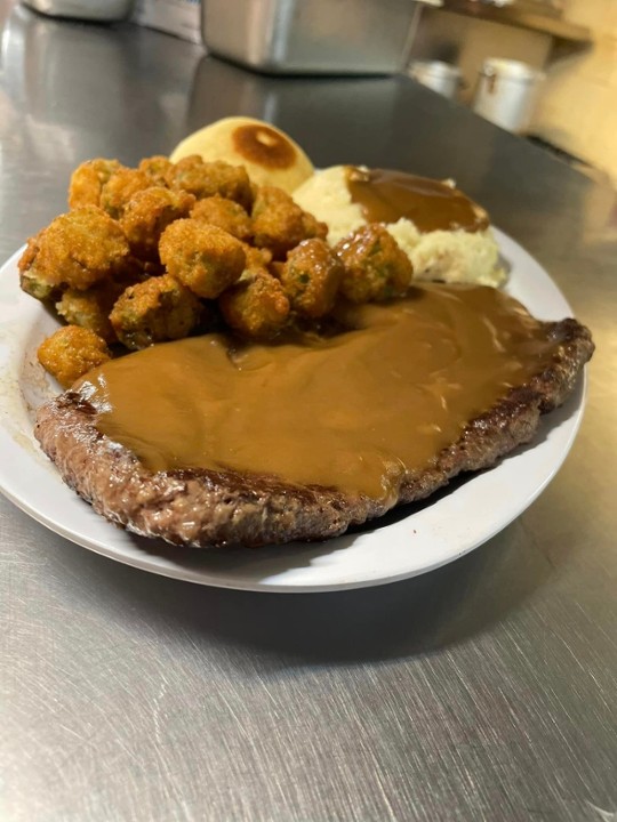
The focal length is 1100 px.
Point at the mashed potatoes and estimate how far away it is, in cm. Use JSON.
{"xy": [415, 243], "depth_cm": 54.9}
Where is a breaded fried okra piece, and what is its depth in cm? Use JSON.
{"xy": [74, 251], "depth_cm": 43.9}
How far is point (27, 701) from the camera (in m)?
0.360
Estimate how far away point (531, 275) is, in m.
0.577
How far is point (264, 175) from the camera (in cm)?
59.5
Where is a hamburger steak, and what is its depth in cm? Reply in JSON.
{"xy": [273, 497], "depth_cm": 36.8}
